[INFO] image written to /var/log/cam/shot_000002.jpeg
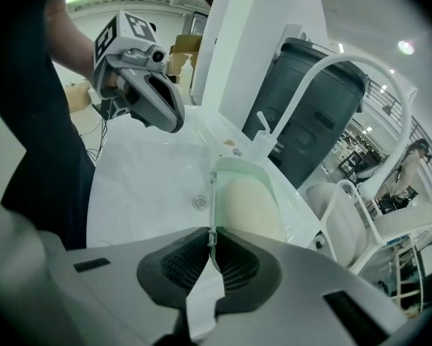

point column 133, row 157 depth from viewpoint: 31.4 cm
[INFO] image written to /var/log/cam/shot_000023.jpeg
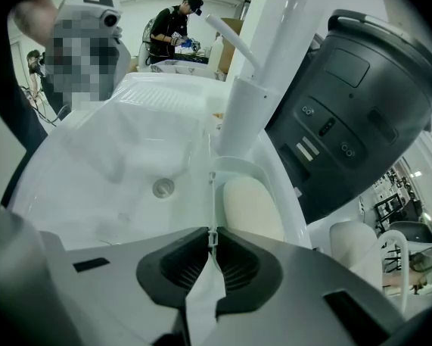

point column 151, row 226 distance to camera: 22.8 cm
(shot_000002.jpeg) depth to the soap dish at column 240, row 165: 14.7 cm
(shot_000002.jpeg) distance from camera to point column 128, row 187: 28.5 cm
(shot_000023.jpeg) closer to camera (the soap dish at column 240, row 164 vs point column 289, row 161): The soap dish at column 240, row 164
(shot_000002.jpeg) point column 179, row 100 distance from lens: 15.0 cm
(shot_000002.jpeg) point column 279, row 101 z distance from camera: 54.6 cm
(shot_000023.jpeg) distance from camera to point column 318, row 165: 38.5 cm
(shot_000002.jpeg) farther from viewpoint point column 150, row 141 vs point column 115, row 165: Point column 150, row 141
